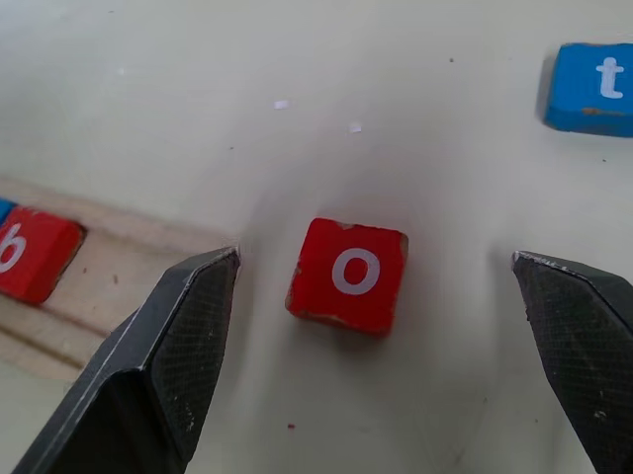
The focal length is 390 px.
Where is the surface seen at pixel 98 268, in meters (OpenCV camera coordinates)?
(-0.069, 0.010, 0.125)

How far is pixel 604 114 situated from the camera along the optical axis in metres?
0.11

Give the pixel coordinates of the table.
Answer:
(297, 89)

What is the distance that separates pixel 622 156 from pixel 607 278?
64 millimetres

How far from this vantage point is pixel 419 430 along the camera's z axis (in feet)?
0.30

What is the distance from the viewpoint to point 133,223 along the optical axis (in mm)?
131

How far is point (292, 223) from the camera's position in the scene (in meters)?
0.12

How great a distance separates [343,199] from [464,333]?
0.172 ft

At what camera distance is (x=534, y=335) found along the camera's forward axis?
0.09 m

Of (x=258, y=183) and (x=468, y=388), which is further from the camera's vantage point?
(x=258, y=183)

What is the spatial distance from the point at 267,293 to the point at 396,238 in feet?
0.13

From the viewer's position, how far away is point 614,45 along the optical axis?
0.402 feet

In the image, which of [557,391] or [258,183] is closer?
[557,391]

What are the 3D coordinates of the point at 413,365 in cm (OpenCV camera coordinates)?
(2.6, 3.3, 9.9)

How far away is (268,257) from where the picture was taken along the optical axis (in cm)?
11.7

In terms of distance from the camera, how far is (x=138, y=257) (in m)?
0.12

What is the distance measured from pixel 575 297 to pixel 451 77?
94mm
